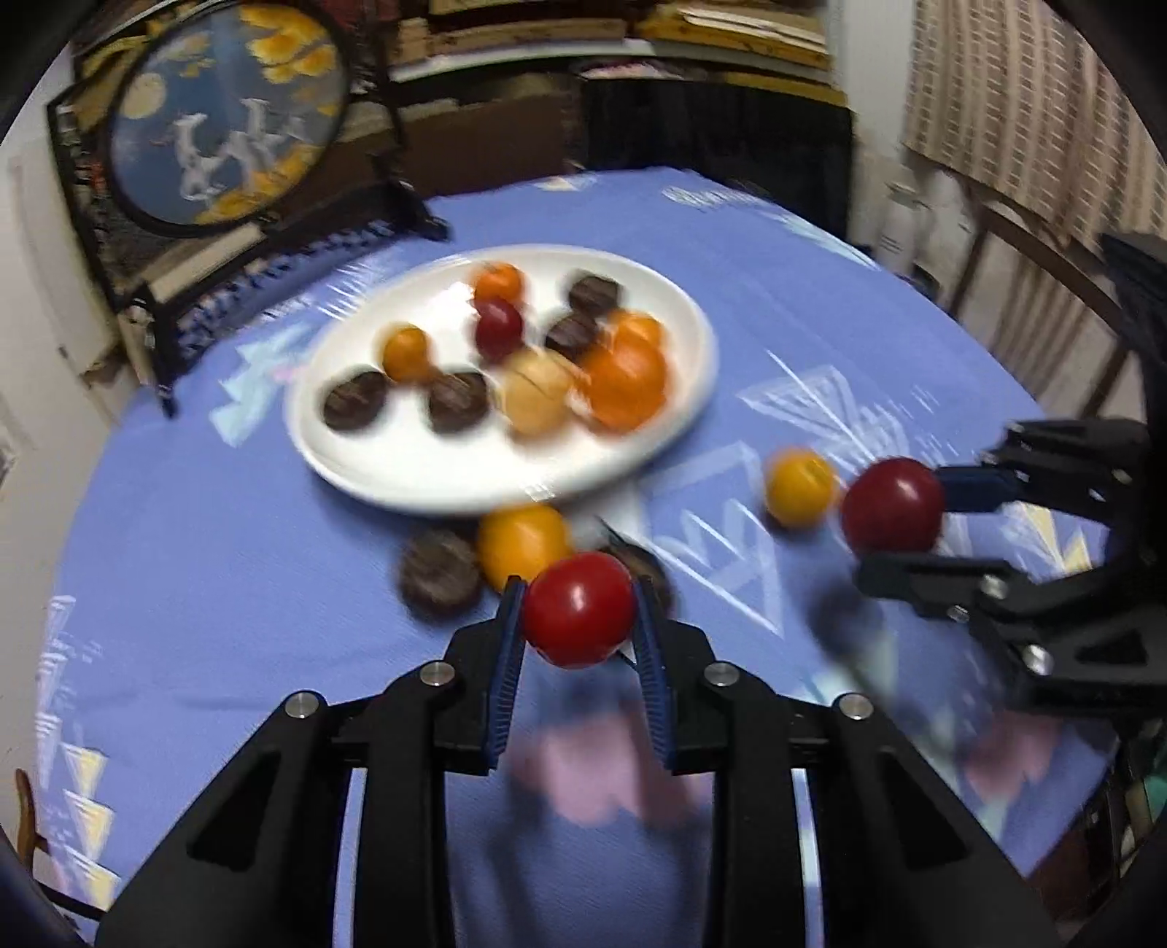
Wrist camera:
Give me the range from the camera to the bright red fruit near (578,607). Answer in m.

0.101 m from the camera.

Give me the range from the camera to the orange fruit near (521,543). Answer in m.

0.163 m from the camera.

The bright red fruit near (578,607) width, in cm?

It's about 3.1 cm across.

